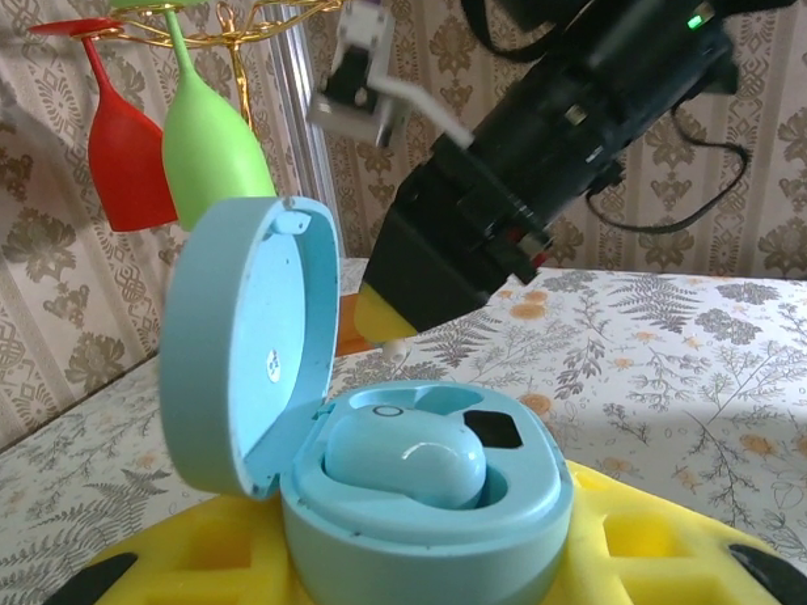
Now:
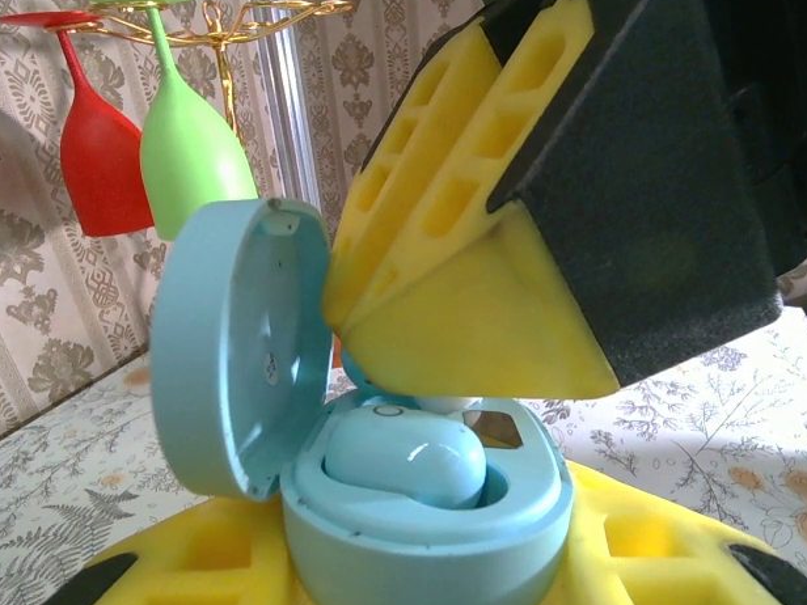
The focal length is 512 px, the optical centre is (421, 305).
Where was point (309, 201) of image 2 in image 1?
[324, 196]
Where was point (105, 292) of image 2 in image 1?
[133, 287]
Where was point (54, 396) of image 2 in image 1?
[89, 386]
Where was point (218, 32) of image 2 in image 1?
[231, 31]
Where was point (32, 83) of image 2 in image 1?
[60, 90]
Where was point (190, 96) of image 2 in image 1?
[208, 94]
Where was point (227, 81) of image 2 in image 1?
[241, 79]
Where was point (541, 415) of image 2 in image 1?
[554, 391]
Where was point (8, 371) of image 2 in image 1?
[46, 363]
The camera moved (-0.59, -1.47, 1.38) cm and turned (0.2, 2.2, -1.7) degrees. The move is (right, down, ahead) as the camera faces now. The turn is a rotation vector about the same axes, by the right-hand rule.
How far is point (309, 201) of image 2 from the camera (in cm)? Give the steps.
Match in image 1: (324, 196)
Lens distortion: small
Without the rotation = (324, 196) rotated by (-0.2, -2.2, 1.7) degrees = (307, 194)
Parallax in y = 194 - 201 = -7 px, too small to triangulate
Estimated depth ~ 83.4 cm
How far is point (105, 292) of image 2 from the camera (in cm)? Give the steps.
Match in image 1: (133, 287)
Lens distortion: small
Without the rotation = (133, 287) rotated by (-0.2, -2.2, 1.7) degrees = (107, 279)
Parallax in y = 279 - 292 = -13 px
Pixels from centre = 279 - 305 = -26 px
Depth = (focal length * move down - pixels from centre * move ahead) / parallax = (512 * (-1.47) - (-26) * 1.38) / (-13) = (-752.64 - (-35.88)) / (-13) = -716.76 / (-13) = 55.1 cm
